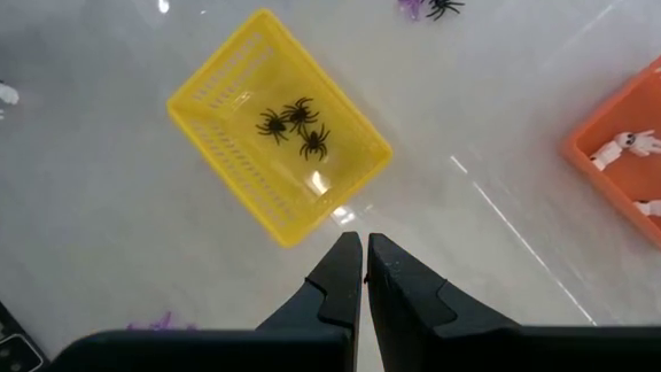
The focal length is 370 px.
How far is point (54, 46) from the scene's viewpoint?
1.227 feet

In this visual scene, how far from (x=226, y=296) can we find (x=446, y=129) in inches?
10.19

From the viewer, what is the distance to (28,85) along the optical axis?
38.1 cm

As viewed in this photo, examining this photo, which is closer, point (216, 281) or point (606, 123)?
point (606, 123)

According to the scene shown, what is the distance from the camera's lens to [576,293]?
314 mm

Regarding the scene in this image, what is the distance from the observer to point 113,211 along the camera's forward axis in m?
0.376

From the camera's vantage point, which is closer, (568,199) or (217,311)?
(568,199)

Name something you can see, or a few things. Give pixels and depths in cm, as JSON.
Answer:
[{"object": "rectangular orange plastic basket", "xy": [650, 147], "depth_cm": 28.7}, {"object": "yellow rectangular basket", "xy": [277, 141], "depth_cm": 34.1}]

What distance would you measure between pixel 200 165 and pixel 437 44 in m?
0.242

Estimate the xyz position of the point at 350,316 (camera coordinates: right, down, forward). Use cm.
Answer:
(0.3, 2.2, 6.2)

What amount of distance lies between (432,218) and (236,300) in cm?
20.1

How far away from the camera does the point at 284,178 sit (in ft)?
1.122

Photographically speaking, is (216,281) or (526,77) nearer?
(526,77)

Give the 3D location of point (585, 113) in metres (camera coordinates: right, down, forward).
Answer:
(0.212, -0.060, 0.305)

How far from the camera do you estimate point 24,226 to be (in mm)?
393

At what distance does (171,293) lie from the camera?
37.1 centimetres

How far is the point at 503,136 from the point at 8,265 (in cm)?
51.4

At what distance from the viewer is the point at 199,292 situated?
36.7cm
